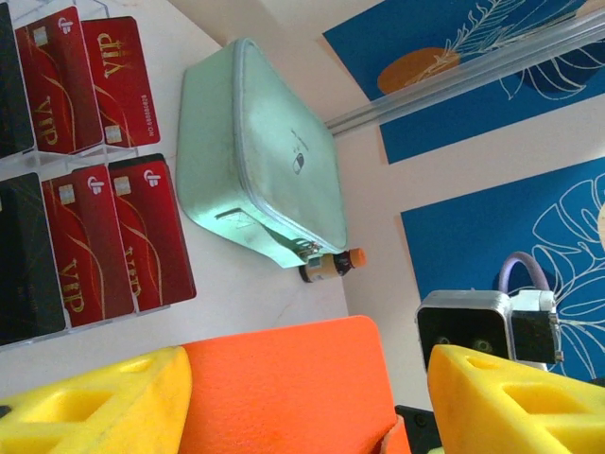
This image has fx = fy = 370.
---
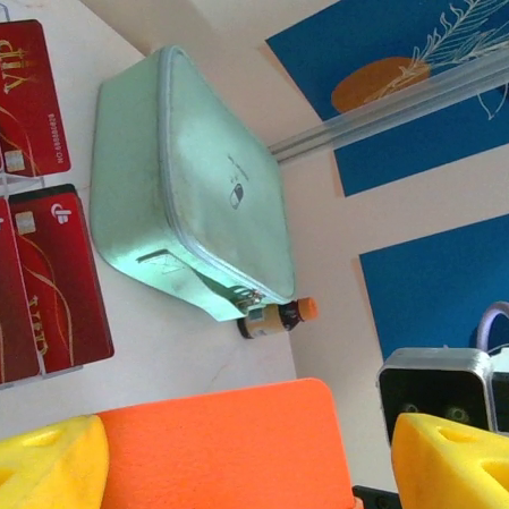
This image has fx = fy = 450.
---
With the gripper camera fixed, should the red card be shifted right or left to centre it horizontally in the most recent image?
Right.
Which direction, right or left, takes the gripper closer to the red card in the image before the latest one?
Left.
